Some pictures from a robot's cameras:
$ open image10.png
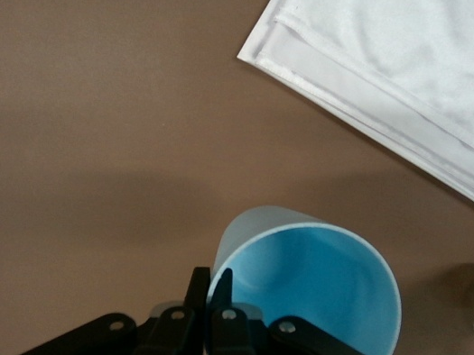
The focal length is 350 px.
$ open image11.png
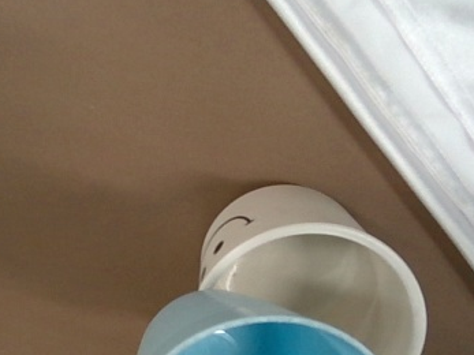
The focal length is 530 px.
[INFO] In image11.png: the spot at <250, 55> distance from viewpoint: 273 mm
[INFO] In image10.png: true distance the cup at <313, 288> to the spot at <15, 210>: 291 mm
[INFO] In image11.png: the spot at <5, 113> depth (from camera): 271 mm
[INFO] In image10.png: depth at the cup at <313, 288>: 206 mm
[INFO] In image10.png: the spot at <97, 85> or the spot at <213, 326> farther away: The spot at <97, 85>
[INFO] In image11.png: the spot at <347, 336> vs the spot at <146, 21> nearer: The spot at <347, 336>
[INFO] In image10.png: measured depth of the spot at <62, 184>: 329 mm
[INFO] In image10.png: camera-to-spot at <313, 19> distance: 291 mm
